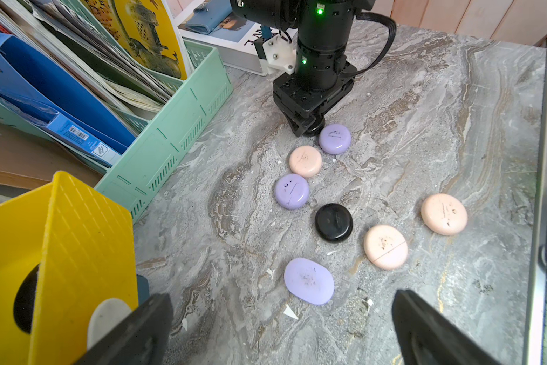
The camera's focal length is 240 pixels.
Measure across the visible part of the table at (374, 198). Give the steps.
Physical size ≈ 53.6 cm
Endpoints: (153, 198), (534, 198)
Size in the image = 534 - 153 = 381 px
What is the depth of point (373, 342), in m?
0.257
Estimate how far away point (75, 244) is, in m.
0.133
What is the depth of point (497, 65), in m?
0.407
